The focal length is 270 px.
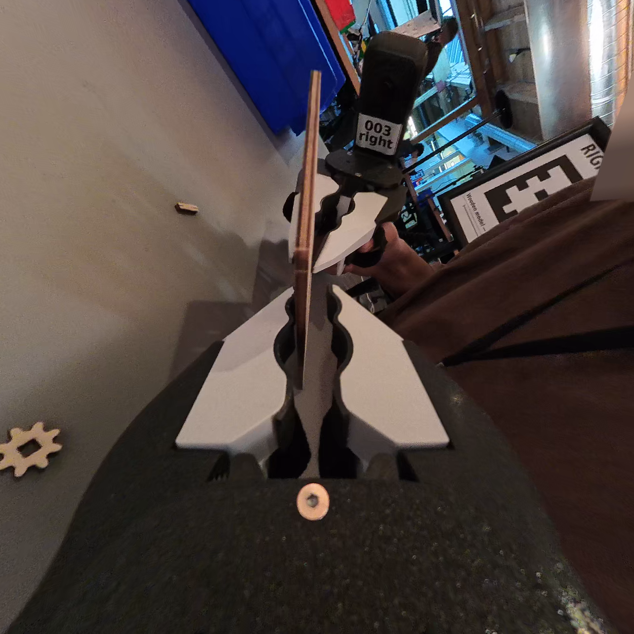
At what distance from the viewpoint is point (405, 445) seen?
0.06 metres

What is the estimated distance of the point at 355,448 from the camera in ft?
0.25

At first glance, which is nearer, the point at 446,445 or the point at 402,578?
the point at 402,578

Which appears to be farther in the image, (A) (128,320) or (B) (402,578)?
(A) (128,320)

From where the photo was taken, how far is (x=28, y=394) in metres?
0.09

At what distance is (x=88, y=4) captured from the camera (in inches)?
6.80

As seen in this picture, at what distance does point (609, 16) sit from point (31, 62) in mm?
4287

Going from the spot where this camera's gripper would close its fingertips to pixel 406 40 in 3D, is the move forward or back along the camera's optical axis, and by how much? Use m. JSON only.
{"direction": "forward", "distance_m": 0.033}

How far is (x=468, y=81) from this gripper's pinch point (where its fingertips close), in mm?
6999

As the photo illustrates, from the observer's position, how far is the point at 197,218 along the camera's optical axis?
18.5 centimetres

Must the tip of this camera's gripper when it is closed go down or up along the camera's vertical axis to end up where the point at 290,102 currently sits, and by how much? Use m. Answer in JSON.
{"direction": "up", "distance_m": 0.260}

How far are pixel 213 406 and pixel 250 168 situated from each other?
274 mm

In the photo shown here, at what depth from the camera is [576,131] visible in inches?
21.57

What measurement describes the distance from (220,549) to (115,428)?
0.290 ft

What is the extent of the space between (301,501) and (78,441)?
0.308 feet

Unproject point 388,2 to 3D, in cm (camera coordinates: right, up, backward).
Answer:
(108.2, 474.4, -400.8)

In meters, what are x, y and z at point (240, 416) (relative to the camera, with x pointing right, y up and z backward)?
(-0.020, -0.026, -0.069)

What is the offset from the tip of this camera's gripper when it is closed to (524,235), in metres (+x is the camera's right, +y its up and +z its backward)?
(0.225, 0.073, -0.135)

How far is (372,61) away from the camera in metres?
0.19

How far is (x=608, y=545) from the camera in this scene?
6.63 inches

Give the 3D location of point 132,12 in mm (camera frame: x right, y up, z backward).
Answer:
(-144, 237, -207)

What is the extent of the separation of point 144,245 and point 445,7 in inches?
283.30

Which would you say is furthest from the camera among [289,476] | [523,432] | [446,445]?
[523,432]

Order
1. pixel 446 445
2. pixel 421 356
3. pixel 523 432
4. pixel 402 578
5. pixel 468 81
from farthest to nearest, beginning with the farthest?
pixel 468 81 > pixel 523 432 > pixel 421 356 > pixel 446 445 > pixel 402 578

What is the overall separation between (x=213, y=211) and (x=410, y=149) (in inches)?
180.97

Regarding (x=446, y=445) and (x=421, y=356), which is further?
(x=421, y=356)

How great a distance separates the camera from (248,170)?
27.1cm
